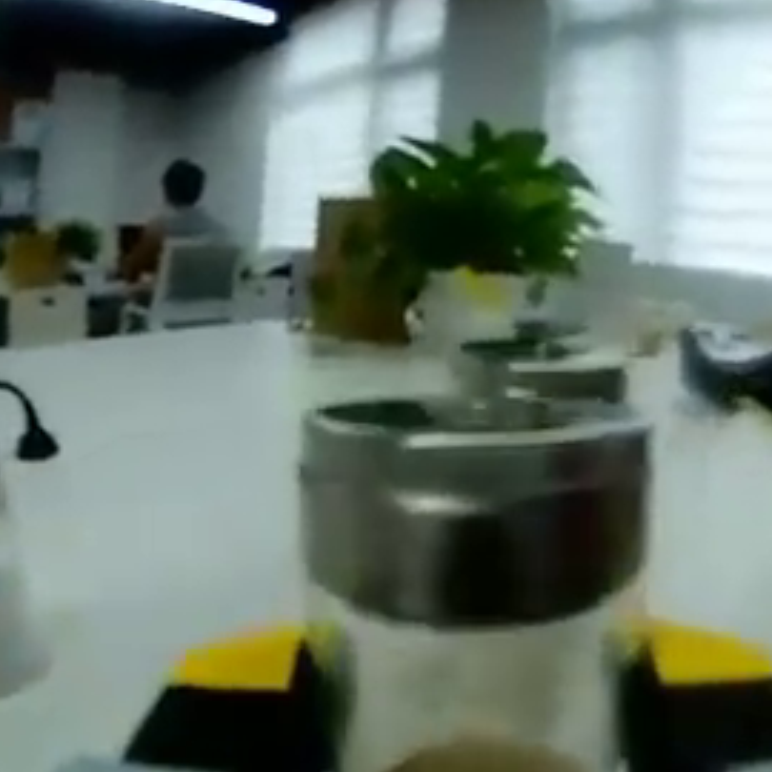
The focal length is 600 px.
Operator: Would a ruler show the potted plant near [481, 218] as wider than 0.23 m?
Robot: yep
Operator: How far away does the potted plant near [481, 218] sit from the point where this was shot in m?
Robot: 0.848 m
